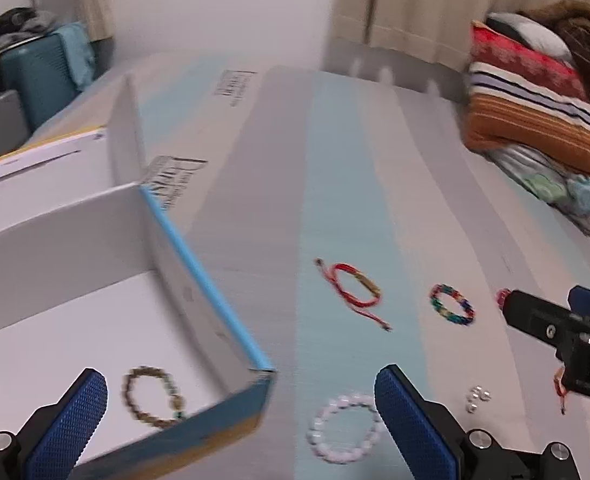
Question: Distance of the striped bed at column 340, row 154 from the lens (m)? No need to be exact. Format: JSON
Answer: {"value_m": 0.68}

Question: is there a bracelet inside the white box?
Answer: Yes, there's a bracelet in the box.

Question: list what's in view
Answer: A white box, several bracelets, a striped sheet, some folded fabrics and the gripper fingers.

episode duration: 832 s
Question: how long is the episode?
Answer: The episode lasts 832 s.

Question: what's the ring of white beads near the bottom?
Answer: a white beaded bracelet

